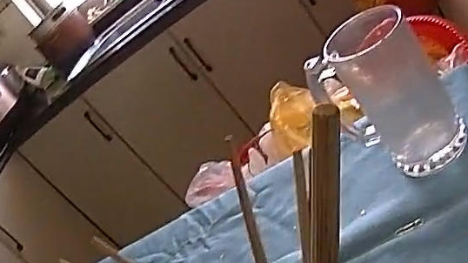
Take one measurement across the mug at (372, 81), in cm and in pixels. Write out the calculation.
Actual span ≈ 16.8 cm
Endpoints: (340, 25), (427, 175)
Span in pixels = √((427 − 340)² + (175 − 25)²) = 173 px
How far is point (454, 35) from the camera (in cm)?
85.9
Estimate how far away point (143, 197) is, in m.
1.804
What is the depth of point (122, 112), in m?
1.610
